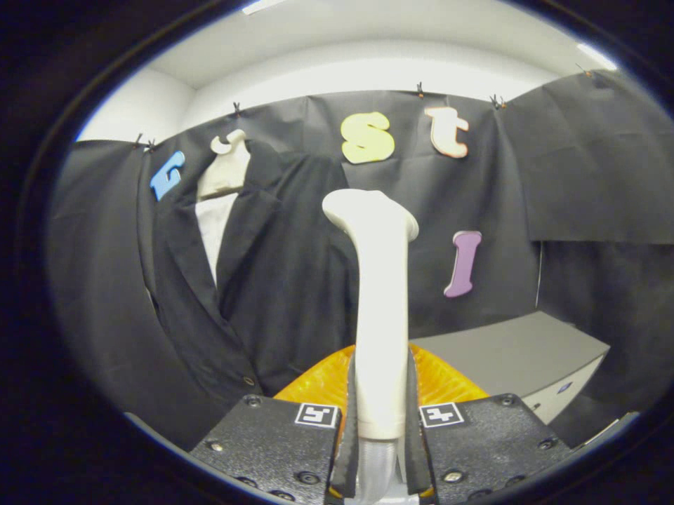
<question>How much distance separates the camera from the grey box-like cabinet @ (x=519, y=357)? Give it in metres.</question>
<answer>0.31</answer>
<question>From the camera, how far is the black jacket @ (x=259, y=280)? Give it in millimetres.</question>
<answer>311</answer>
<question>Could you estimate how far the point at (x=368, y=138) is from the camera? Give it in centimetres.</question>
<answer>74</answer>
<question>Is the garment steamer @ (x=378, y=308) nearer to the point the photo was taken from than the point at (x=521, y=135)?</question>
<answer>Yes.</answer>
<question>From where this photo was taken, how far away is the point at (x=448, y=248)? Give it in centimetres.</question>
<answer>77</answer>
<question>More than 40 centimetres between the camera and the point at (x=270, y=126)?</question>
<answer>Yes.</answer>
